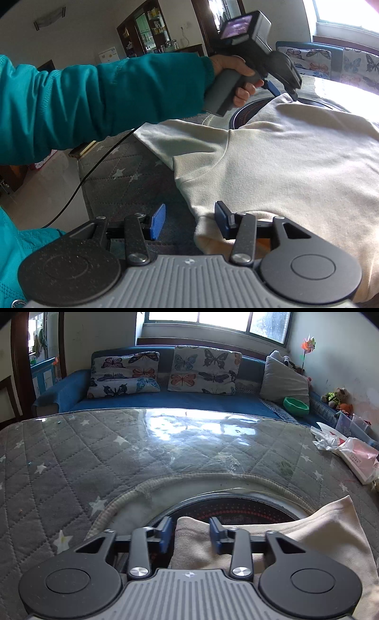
From the viewpoint of this photo, the quilted grey table cover at (71, 463) is 211 millimeters away.
In camera coordinates, the dark round plate at (237, 508) has a depth of 195 millimeters.
The shirt at (197, 539) has a depth from the camera of 138 millimeters.
The camera is separated from the spot at pixel (82, 487) by 187 millimeters.
